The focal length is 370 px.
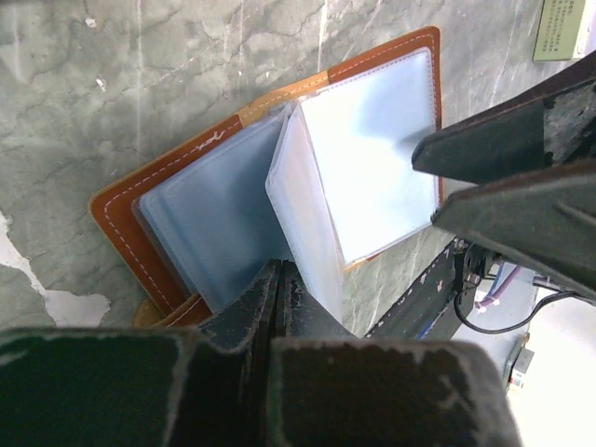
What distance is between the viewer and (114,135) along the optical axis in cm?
10.6

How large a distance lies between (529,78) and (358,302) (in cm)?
30.2

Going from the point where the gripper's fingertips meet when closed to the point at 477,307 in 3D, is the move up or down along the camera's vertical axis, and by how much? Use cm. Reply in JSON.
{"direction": "down", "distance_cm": 7.6}

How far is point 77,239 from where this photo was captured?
4.18 inches

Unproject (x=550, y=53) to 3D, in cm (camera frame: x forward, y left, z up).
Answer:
(33.9, -23.8, 16.2)

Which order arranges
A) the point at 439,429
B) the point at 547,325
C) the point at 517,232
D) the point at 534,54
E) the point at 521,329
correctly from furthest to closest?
the point at 547,325, the point at 521,329, the point at 534,54, the point at 517,232, the point at 439,429

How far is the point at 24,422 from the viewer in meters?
0.029

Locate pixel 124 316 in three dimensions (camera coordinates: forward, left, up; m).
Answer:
(0.122, 0.058, -0.030)

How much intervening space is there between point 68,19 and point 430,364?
11.2cm

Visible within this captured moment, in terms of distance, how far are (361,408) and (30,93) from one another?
0.105m

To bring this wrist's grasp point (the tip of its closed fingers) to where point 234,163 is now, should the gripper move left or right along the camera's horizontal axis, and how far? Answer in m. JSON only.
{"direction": "left", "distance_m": 0.023}

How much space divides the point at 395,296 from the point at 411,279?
2.2cm

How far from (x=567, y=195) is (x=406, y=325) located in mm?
206

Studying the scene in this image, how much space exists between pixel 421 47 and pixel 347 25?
34 mm

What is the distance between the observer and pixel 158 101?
4.42 inches

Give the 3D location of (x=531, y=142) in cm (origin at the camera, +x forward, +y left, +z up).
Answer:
(14.4, -9.3, 3.3)

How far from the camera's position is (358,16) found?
16.4 centimetres

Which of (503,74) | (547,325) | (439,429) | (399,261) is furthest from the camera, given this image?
(547,325)

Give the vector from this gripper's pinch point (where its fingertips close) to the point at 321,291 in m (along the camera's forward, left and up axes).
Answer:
(-0.014, -0.008, -0.005)

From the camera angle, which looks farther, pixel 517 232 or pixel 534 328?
pixel 534 328

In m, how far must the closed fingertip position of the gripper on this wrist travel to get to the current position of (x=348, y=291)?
0.079

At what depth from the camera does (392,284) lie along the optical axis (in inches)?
10.19

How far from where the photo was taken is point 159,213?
0.368 ft

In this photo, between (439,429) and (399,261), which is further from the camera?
(399,261)

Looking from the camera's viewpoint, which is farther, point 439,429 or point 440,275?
point 440,275

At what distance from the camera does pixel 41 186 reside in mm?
96

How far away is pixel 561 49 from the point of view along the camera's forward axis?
0.334 m
